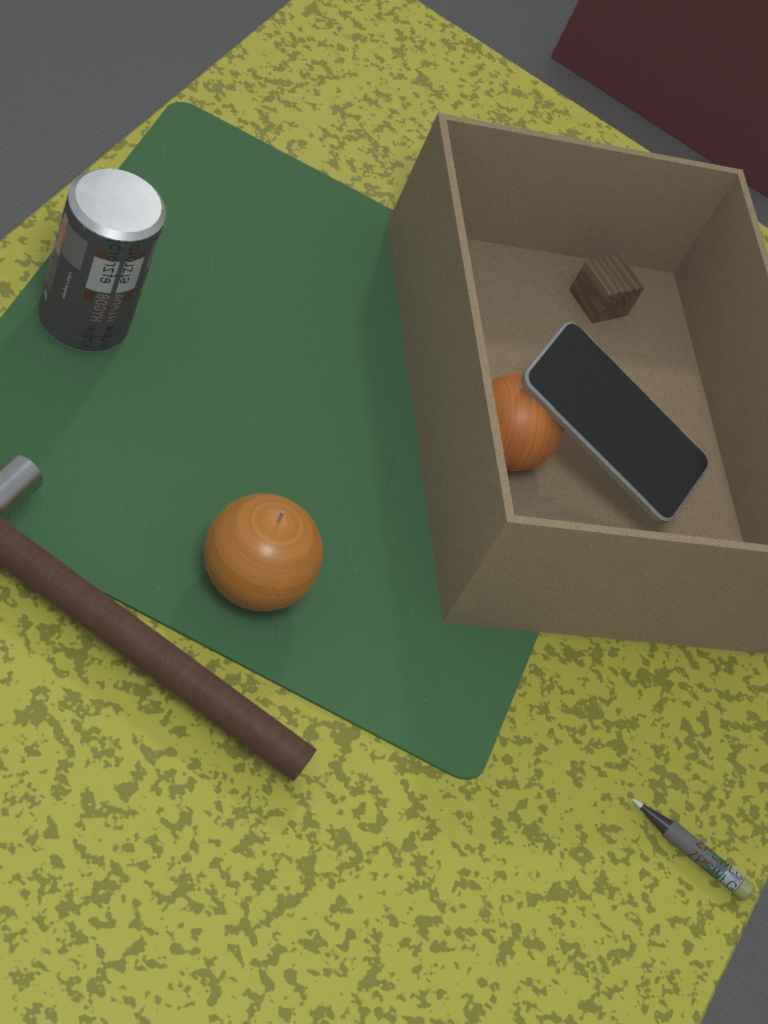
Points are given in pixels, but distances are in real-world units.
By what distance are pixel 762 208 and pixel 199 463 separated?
1891 mm

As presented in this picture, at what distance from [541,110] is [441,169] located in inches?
11.93

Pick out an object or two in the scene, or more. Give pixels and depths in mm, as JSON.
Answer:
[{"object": "marker", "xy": [699, 853], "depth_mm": 1221}, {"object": "can", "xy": [100, 259], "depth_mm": 1240}]

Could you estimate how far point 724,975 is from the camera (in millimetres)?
2111

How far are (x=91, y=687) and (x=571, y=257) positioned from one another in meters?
0.60

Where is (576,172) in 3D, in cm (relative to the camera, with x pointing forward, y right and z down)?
(146.5, 15.1, -26.6)

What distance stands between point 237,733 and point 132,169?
0.50 meters

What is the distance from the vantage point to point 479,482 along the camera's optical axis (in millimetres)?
1241

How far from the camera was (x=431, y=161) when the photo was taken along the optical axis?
1409 mm

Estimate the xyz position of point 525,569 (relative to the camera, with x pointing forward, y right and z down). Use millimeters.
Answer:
(1234, 93, 38)

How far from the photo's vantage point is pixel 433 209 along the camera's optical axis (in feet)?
4.57

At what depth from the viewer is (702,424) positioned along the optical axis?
4.834ft

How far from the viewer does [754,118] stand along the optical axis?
2.92m

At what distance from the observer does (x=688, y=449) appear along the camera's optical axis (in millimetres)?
1368

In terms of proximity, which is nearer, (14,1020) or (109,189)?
(14,1020)

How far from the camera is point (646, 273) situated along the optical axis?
156.0 cm

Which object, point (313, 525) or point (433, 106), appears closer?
point (313, 525)

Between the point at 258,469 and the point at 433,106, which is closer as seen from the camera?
the point at 258,469
